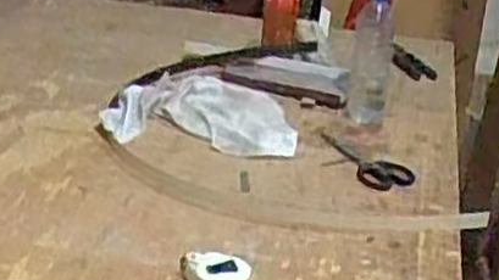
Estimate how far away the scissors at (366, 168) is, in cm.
136.0
